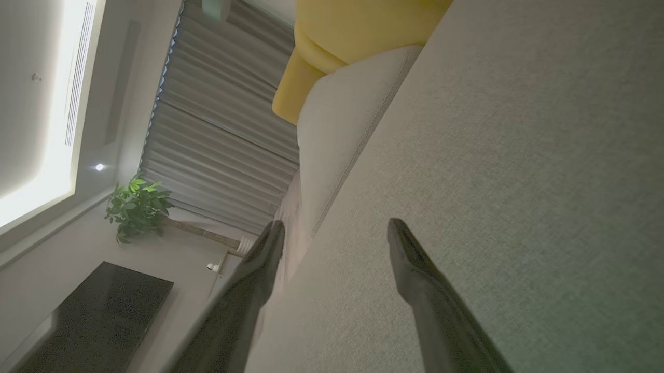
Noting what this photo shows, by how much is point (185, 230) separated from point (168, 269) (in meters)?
0.66

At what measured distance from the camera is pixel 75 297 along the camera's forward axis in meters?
2.10

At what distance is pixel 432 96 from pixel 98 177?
14.327 feet

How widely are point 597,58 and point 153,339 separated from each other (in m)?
3.00

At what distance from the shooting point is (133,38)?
2.81 metres

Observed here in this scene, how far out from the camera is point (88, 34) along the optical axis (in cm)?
225.9

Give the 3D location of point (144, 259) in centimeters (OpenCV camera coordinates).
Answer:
(-214.1, 59.5, 286.5)

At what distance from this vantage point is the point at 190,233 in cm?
355.7

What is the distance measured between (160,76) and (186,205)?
1839 mm

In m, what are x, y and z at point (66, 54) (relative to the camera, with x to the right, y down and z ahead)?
(-2.535, -1.461, 2.272)

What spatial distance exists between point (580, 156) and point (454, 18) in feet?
0.98

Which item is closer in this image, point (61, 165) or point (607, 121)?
point (607, 121)

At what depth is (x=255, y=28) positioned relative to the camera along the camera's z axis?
10.352 feet

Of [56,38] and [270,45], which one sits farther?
[270,45]

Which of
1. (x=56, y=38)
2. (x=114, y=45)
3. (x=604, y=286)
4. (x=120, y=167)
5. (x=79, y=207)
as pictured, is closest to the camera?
(x=604, y=286)

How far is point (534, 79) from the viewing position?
0.17 m

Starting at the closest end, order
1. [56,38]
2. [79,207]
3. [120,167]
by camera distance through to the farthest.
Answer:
[56,38]
[79,207]
[120,167]

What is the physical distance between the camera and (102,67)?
8.529 ft

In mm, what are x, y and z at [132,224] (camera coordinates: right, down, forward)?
(-2337, 197, 2935)

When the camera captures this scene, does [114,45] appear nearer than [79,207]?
Yes

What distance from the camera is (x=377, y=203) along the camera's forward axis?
292 mm

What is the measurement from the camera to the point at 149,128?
347.0cm

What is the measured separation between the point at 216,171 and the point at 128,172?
3.943 feet
